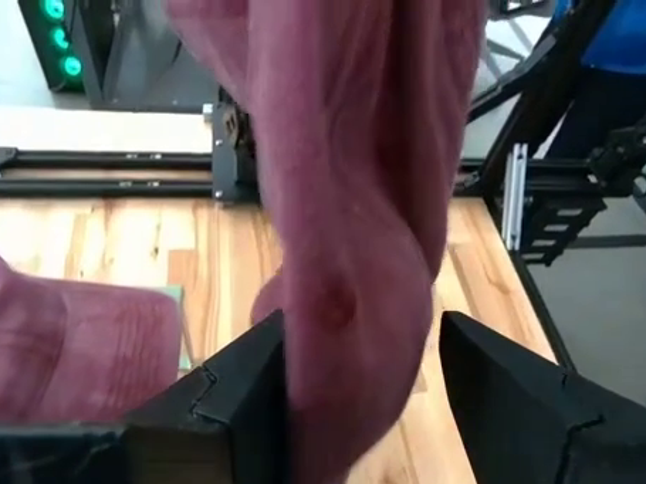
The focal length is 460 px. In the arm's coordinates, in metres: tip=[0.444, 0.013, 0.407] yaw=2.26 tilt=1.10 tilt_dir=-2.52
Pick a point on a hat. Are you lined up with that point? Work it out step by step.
Hat: at (7, 347)
Where the gripper would land, going straight down: (373, 339)
Error right in the picture ≈ -0.185 m
Error up in the picture ≈ 0.087 m
Picture right, in the arm's axes = (cos(yaw), sin(yaw)) = (cos(2.26), sin(2.26)) = (-0.636, 0.772)
Picture up, in the arm's axes = (-sin(yaw), cos(yaw)) = (-0.772, -0.636)
Move = error right · picture right + error up · picture up = -0.185 · (-0.636, 0.772) + 0.087 · (-0.772, -0.636) = (0.050, -0.198) m
New position = tip + move = (0.444, 0.013) + (0.050, -0.198) = (0.494, -0.185) m
Length of the move = √(0.050² + (-0.198)²) = 0.204 m
Lined up (within 0.02 m)? 0.204 ≥ 0.02, so no
